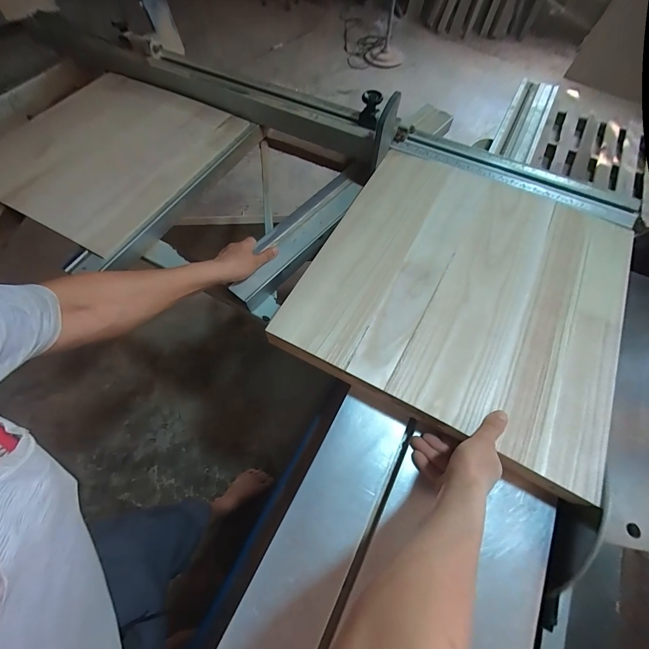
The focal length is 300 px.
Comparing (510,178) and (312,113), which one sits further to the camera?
(312,113)

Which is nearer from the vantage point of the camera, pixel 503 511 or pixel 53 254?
pixel 503 511

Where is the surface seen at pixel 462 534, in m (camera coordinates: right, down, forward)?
(0.138, 0.210, 0.303)

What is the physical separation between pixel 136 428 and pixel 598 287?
1.614 metres

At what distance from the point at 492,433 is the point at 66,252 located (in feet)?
3.016

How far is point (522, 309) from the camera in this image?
0.532m

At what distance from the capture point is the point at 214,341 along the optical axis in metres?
1.479

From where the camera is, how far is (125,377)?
4.557ft

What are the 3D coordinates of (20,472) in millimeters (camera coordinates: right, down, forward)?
(-230, 112, 227)

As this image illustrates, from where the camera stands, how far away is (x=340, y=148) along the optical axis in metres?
0.840

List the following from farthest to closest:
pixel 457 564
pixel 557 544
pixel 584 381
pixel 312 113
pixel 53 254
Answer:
1. pixel 312 113
2. pixel 53 254
3. pixel 584 381
4. pixel 557 544
5. pixel 457 564

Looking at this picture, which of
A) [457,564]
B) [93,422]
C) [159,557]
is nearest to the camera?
[457,564]

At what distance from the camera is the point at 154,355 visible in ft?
4.708

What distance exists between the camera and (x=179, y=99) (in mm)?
990

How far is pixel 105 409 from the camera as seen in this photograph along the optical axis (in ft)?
4.388

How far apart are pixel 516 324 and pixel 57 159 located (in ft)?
4.458

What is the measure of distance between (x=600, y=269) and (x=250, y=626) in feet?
2.692

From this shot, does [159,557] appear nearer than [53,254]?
Yes

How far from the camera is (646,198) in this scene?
172.9cm

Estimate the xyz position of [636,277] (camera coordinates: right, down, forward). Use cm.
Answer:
(62.5, -9.4, 60.1)

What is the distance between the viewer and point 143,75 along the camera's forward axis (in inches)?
38.55

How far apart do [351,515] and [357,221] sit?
0.547m

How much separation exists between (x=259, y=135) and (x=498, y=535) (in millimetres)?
1168
